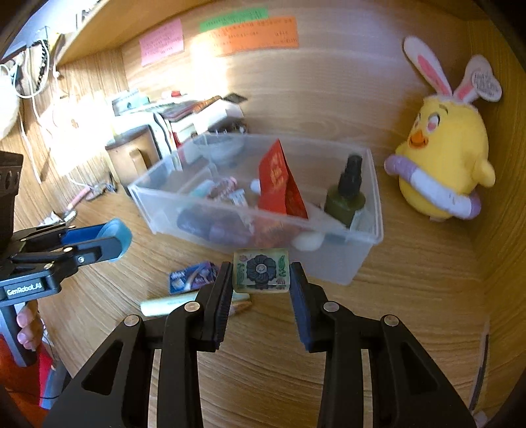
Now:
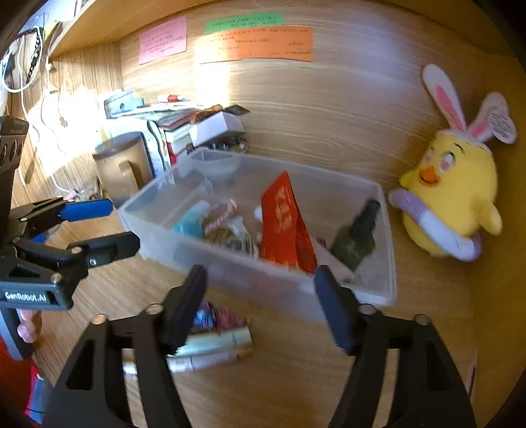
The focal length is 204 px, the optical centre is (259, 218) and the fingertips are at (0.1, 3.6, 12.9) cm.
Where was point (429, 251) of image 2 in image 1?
[428, 214]
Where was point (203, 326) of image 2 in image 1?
[204, 283]
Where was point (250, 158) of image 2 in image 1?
[249, 139]
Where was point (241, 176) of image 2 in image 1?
[242, 158]
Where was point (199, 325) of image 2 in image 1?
[201, 282]
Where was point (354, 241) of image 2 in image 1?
[345, 198]
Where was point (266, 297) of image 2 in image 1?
[262, 251]
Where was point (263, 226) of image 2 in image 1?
[260, 193]
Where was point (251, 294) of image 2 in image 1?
[248, 251]
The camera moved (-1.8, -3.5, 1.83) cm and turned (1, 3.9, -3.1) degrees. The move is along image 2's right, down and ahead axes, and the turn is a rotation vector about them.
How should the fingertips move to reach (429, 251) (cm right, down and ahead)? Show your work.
Same point in image 1: (428, 214)
Lens distortion: too large to triangulate
Estimated depth: about 20.3 cm
Right of the camera: about 23.1 cm
Down from the camera: about 4.4 cm
From the fingertips = (right, down, depth) - fingertips = (23.1, 4.4, 20.3) - (0.1, 3.6, 12.9) = (23.0, 0.8, 7.4) cm
Would closing now pinch that exact spot? no
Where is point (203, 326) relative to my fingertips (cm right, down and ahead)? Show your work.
Same point in image 1: (204, 283)
Lens distortion: too large to triangulate
Estimated depth: about 15.8 cm
Right of the camera: about -5.0 cm
Down from the camera: about 9.6 cm
From the fingertips = (right, down, depth) - fingertips = (-5.0, 9.6, 15.8) - (0.1, 3.6, 12.9) = (-5.1, 6.0, 2.9) cm
Would closing now pinch that exact spot? no
